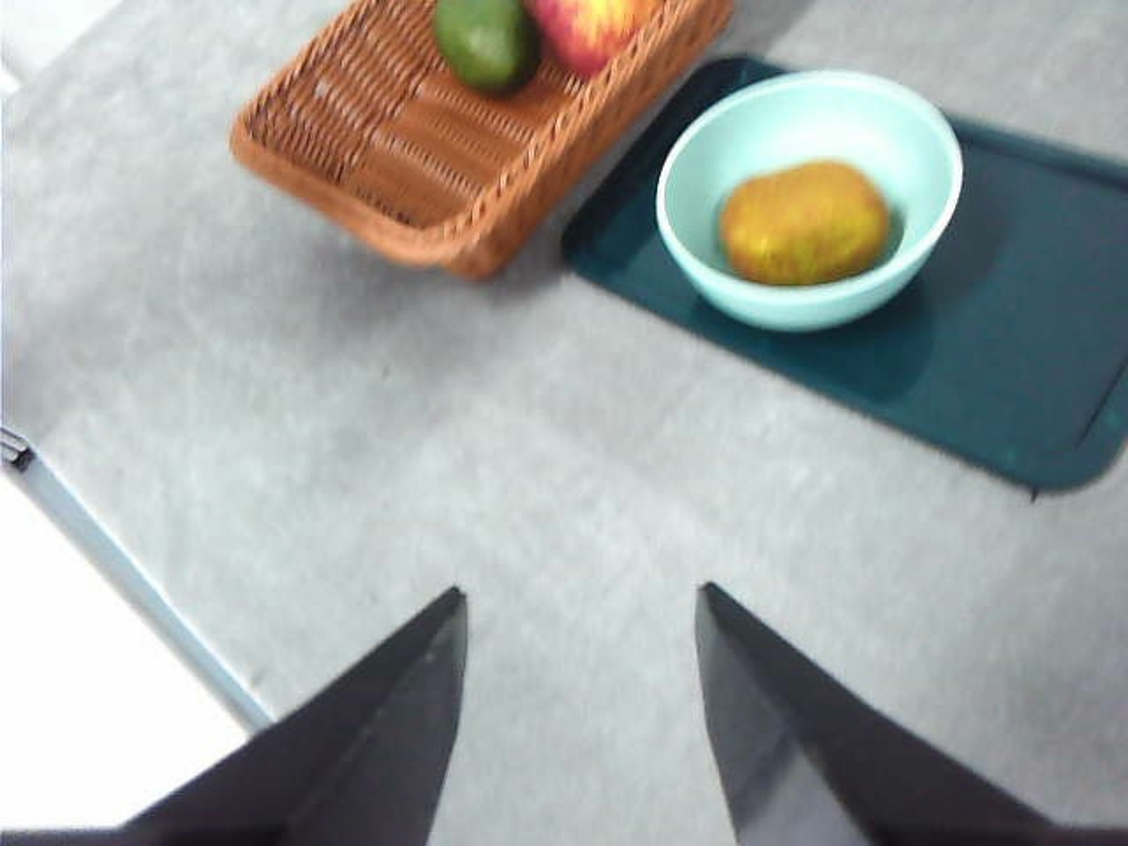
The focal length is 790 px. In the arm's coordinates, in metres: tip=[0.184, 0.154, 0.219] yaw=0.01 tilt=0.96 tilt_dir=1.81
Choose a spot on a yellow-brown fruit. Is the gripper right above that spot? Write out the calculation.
Yellow-brown fruit: at (804, 221)
Going straight down, the gripper lands at: (741, 783)
Error right in the image ~ 0.053 m
Error up in the image ~ 0.205 m
Image right, in the arm's axes = (cos(yaw), sin(yaw)) = (cos(0.01), sin(0.01)) = (1.000, 0.010)
Image up, in the arm's axes = (-sin(yaw), cos(yaw)) = (-0.010, 1.000)
Move = error right * image right + error up * image up = 0.053 * (1.000, 0.010) + 0.205 * (-0.010, 1.000) = (0.051, 0.206) m
Goal = tip + move = (0.184, 0.154) + (0.051, 0.206) = (0.235, 0.360) m
Length of the move = sqrt(0.051**2 + 0.206**2) = 0.212 m
Lined up (within 0.02 m)? 0.212 >= 0.02, so no
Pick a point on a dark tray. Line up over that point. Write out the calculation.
Dark tray: at (1012, 333)
Going straight down, the gripper lands at: (741, 783)
Error right in the image ~ 0.130 m
Error up in the image ~ 0.168 m
Image right, in the arm's axes = (cos(yaw), sin(yaw)) = (cos(0.01), sin(0.01)) = (1.000, 0.010)
Image up, in the arm's axes = (-sin(yaw), cos(yaw)) = (-0.010, 1.000)
Move = error right * image right + error up * image up = 0.130 * (1.000, 0.010) + 0.168 * (-0.010, 1.000) = (0.128, 0.169) m
Goal = tip + move = (0.184, 0.154) + (0.128, 0.169) = (0.312, 0.323) m
Length of the move = sqrt(0.128**2 + 0.169**2) = 0.212 m
Lined up to begin with (within 0.02 m)? 0.212 >= 0.02, so no
